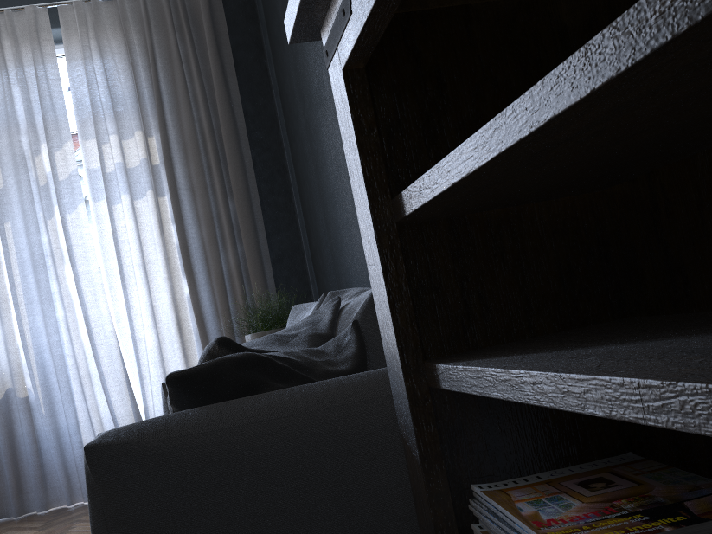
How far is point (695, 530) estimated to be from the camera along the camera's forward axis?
0.70 metres

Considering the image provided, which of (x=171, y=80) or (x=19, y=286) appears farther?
(x=171, y=80)

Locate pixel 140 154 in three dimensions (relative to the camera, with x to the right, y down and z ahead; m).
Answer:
(-1.23, -0.64, 4.37)

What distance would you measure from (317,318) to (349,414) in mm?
707

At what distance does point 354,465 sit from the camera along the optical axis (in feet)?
3.80

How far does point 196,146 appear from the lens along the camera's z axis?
438 cm

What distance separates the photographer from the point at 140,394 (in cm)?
423

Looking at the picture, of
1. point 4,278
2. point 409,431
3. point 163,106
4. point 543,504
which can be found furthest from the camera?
point 163,106

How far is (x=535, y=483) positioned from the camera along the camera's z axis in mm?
956

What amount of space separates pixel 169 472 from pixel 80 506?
3262 millimetres

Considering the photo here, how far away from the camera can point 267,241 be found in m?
4.63

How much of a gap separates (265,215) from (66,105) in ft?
4.64

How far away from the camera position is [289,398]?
4.02ft

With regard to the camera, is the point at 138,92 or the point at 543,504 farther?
the point at 138,92

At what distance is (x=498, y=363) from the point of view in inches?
33.2

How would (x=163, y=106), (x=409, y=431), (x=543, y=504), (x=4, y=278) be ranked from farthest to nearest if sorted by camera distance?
1. (x=163, y=106)
2. (x=4, y=278)
3. (x=409, y=431)
4. (x=543, y=504)

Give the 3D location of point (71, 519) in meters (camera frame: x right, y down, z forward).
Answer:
(-1.39, 1.23, 3.67)

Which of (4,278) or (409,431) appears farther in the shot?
(4,278)

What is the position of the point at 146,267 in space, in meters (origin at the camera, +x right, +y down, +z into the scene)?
(-1.17, 0.01, 4.27)

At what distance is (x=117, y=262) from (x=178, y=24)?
1439 millimetres

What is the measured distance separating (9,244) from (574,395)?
4073mm

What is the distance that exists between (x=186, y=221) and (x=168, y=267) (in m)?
0.28

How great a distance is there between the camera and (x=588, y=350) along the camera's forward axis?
80 cm
